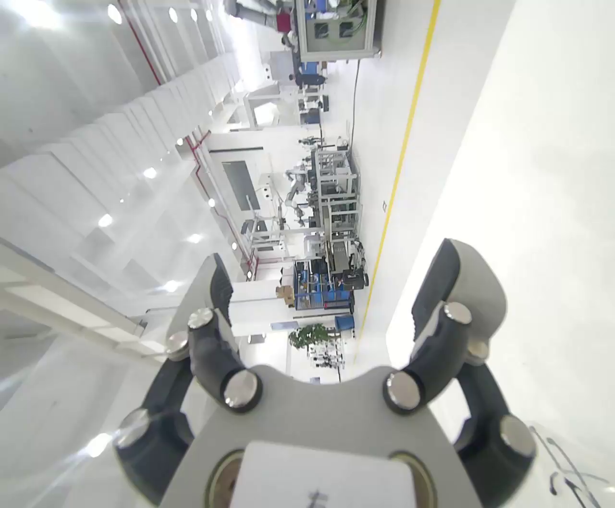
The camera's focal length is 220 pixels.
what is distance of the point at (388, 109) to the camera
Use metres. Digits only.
2.43
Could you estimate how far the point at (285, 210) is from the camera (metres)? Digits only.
5.14
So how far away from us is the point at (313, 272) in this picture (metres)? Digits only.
4.87
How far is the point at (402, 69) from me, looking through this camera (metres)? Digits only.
2.04
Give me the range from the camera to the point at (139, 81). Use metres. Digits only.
2.89
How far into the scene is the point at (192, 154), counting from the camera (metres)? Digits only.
4.53
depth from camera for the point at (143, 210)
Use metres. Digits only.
3.42
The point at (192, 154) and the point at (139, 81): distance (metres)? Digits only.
1.71
